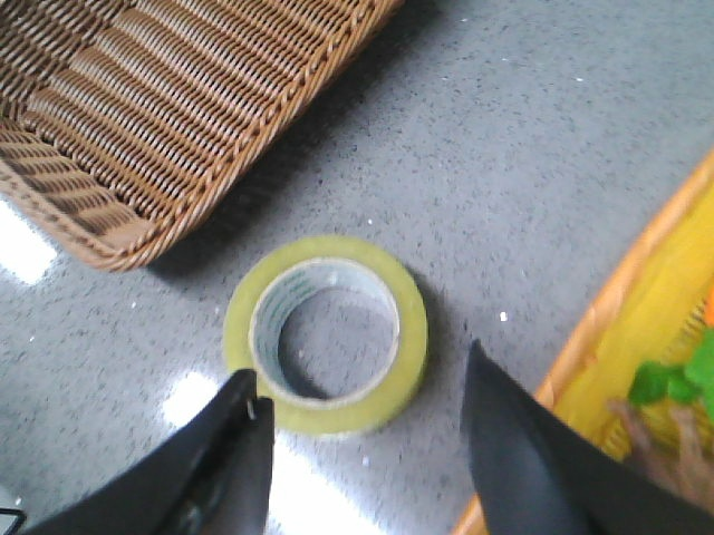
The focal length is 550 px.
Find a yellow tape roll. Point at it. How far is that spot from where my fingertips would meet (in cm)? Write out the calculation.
Where the fingertips would meet: pixel (367, 405), depth ≈ 11.7 cm
Yellow tape roll: pixel (308, 266), depth ≈ 30.6 cm
Forward = object depth − fingertip depth = 30.6 − 11.7 = 18.9 cm
Right of the fingertips ≈ -2.8 cm
Down from the fingertips ≈ -2.5 cm
Straight-line distance = √(forward² + right² + down²) = √(18.9² + (-2.8)² + (-2.5)²) = 19.3 cm
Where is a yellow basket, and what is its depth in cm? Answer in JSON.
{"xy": [645, 314], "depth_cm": 27.6}
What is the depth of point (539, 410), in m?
0.09
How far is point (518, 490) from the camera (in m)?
0.08
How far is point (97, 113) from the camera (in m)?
0.40
